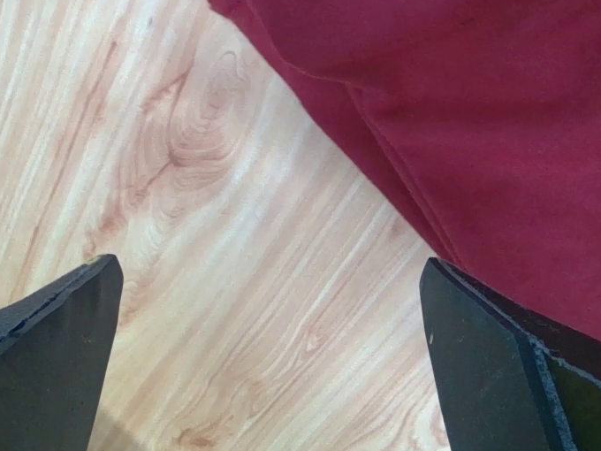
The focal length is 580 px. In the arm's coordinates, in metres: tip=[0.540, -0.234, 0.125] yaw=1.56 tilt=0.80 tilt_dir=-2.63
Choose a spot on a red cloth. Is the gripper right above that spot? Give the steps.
Red cloth: at (546, 39)
Spot straight below the gripper: (385, 203)
Error right in the image ≈ 0.056 m
Error up in the image ≈ 0.063 m
Image right, in the arm's axes = (cos(yaw), sin(yaw)) = (cos(1.56), sin(1.56)) = (0.011, 1.000)
Image up, in the arm's axes = (-sin(yaw), cos(yaw)) = (-1.000, 0.011)
Move = error right × image right + error up × image up = 0.056 × (0.011, 1.000) + 0.063 × (-1.000, 0.011) = (-0.062, 0.057) m
New position = tip + move = (0.540, -0.234) + (-0.062, 0.057) = (0.478, -0.177) m
Distance to move = √((-0.062)² + 0.057²) = 0.084 m
Lined up (within 0.02 m)? 0.084 ≥ 0.02, so no
